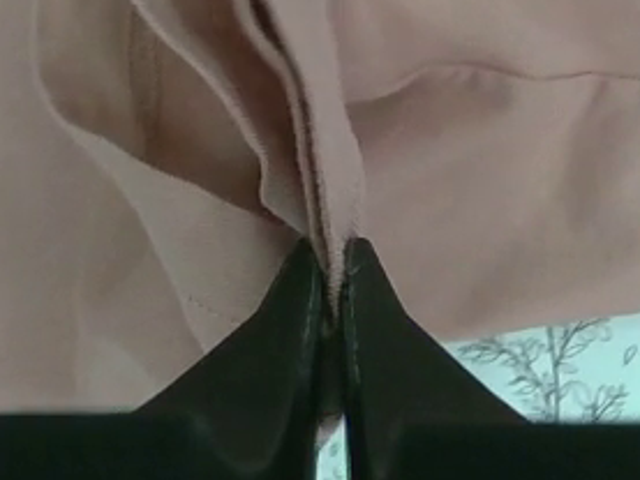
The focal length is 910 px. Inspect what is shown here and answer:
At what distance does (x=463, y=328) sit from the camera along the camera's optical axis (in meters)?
0.26

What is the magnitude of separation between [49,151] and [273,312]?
134 millimetres

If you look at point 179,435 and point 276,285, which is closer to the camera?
point 179,435

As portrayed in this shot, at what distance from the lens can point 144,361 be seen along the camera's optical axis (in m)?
0.23

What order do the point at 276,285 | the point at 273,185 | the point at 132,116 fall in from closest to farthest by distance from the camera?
the point at 276,285
the point at 273,185
the point at 132,116

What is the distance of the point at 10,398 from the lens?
0.24 m

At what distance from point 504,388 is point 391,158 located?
78 millimetres

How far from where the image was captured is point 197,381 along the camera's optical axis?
90mm

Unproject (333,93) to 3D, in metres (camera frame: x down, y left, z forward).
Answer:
(-0.025, -0.002, 0.155)

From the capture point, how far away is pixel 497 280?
0.834 ft

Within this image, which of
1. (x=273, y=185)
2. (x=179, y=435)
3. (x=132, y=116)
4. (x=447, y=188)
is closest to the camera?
(x=179, y=435)

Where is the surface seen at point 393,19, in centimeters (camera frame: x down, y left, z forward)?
(-5.3, -1.8, 21.5)

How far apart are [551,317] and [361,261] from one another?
14.2cm

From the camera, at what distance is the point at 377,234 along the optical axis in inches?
9.64

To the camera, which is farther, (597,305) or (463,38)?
(597,305)

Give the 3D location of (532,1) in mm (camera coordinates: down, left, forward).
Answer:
(-61, -55, 227)

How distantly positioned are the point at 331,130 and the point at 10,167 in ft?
0.36

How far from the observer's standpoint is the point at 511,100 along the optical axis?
0.781ft

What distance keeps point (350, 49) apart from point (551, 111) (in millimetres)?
63

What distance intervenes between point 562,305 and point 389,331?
0.17 metres

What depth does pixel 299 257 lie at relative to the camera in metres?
0.13

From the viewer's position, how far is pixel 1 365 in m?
0.24

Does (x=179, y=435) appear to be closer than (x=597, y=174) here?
Yes
